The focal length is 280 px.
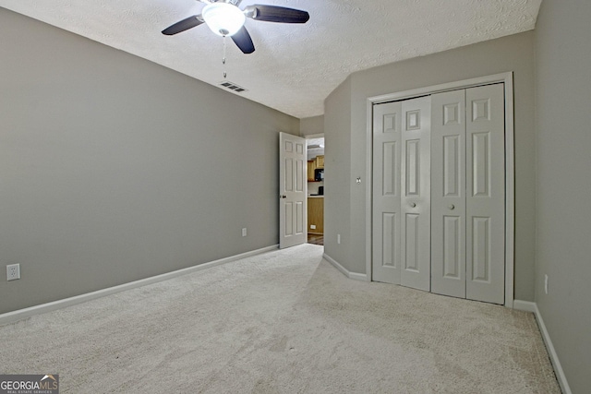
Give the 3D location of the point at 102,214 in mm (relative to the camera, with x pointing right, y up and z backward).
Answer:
(-1932, -175, -2789)

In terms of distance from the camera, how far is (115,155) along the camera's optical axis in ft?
9.49

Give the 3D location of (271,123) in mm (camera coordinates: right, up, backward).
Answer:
(-434, 1310, -4953)

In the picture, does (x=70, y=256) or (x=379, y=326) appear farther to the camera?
(x=70, y=256)

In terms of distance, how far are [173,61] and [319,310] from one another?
308 centimetres

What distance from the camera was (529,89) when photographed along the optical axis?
8.13 feet

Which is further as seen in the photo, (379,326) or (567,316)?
(379,326)

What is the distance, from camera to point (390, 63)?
10.2 ft

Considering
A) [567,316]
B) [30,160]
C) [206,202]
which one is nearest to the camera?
[567,316]

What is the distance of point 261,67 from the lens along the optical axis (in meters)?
3.28

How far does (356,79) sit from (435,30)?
102cm

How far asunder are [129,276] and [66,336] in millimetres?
1008

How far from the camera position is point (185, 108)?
355cm

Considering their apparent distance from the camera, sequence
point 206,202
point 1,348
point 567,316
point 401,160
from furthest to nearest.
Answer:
point 206,202 → point 401,160 → point 1,348 → point 567,316

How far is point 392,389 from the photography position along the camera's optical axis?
146 centimetres

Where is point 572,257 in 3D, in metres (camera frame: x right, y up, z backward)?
(1.41, -0.31, -1.42)

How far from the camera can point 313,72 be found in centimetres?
339

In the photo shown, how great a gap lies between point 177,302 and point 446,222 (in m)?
2.77

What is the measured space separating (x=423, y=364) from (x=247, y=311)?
1414 millimetres

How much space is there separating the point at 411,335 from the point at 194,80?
3.71 metres

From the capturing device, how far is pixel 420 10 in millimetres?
2201

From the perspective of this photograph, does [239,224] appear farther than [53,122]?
Yes

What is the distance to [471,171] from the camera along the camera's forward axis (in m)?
2.71
